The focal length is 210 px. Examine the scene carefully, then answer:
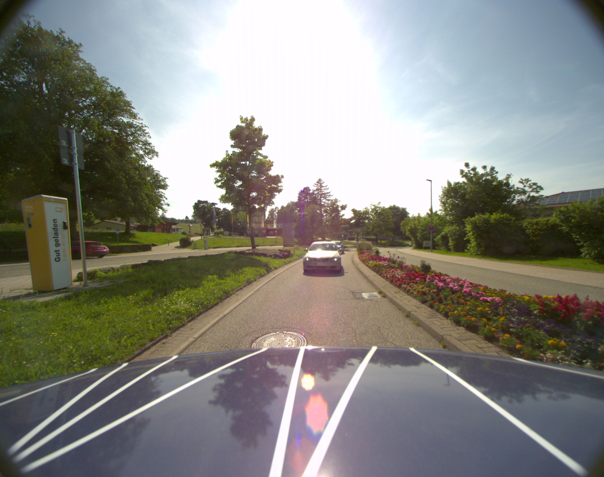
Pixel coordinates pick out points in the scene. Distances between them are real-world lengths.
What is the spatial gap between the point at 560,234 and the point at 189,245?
38.8 m

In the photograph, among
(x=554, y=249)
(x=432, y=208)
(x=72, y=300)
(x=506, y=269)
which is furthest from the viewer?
(x=432, y=208)

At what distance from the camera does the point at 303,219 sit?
5984 cm

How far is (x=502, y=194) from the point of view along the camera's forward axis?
61.6 ft

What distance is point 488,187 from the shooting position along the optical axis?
63.6 feet

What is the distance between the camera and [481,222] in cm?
1449

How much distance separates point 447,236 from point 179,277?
82.1ft

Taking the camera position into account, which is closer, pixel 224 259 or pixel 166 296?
pixel 166 296

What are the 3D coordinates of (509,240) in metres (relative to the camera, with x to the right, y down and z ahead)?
(13.10, 0.00, 13.43)

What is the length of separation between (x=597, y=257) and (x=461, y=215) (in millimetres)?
12813

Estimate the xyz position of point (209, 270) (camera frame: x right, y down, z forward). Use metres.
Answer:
(-3.47, 1.11, 7.88)

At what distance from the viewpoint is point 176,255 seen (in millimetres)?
21452

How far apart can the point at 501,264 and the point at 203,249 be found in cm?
3289

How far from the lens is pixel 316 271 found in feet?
35.5

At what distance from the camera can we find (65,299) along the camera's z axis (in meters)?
4.14

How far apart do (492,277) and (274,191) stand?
12.7m

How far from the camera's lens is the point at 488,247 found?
14652mm

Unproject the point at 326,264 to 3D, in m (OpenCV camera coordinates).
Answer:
(1.12, 1.14, 10.07)

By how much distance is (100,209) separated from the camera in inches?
977

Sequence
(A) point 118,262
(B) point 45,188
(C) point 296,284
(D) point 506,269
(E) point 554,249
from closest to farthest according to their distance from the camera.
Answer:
(C) point 296,284 < (D) point 506,269 < (E) point 554,249 < (A) point 118,262 < (B) point 45,188

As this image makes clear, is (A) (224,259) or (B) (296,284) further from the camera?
(A) (224,259)

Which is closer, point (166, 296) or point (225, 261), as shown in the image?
point (166, 296)

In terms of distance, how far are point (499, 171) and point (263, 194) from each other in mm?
21319
